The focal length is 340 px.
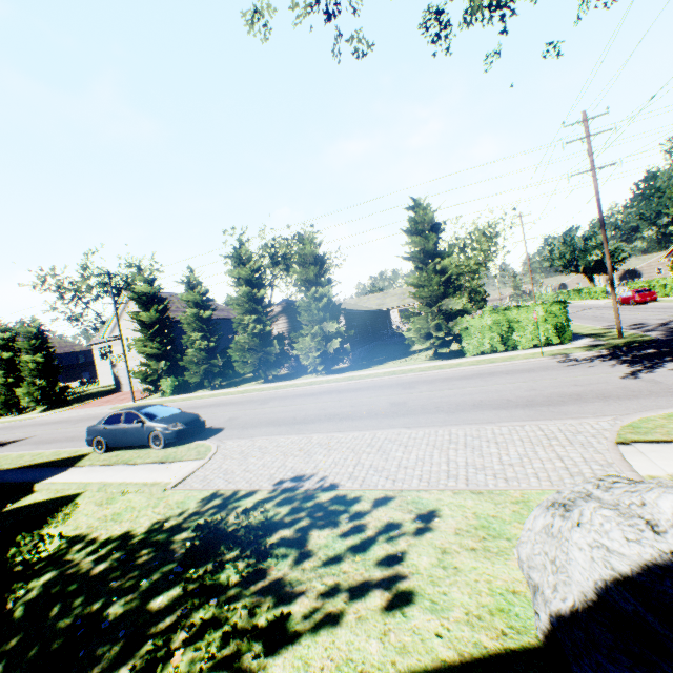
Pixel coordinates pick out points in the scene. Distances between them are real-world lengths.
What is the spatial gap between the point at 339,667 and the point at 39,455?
716 inches

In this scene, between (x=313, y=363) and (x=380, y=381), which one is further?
(x=313, y=363)

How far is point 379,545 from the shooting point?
202 inches

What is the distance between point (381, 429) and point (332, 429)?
180cm

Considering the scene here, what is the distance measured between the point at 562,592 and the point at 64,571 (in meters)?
7.72

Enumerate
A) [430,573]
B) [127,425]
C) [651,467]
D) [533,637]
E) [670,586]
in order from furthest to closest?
[127,425] → [651,467] → [430,573] → [533,637] → [670,586]

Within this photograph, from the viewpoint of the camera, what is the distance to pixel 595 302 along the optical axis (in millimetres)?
50719

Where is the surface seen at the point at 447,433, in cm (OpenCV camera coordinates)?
(297, 261, 902)

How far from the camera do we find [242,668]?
358 centimetres

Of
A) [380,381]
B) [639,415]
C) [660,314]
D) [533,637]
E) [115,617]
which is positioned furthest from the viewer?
[660,314]

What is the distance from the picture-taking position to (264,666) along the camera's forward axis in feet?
11.7

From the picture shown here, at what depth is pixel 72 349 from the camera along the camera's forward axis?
7019 centimetres

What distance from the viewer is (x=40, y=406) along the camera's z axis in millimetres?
38344

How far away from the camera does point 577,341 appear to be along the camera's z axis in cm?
1938

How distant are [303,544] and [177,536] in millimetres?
2712

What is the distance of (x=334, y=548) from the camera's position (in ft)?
17.2

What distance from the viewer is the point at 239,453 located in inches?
415

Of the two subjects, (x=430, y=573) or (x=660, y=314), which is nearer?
(x=430, y=573)

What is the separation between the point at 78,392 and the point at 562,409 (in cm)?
5216

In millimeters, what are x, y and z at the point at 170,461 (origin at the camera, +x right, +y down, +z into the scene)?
(-5376, 4045, 10922)

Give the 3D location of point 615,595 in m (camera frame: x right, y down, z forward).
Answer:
(2.33, 2.17, 2.81)

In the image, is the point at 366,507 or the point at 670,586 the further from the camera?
the point at 366,507

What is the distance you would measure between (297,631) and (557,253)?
74559mm
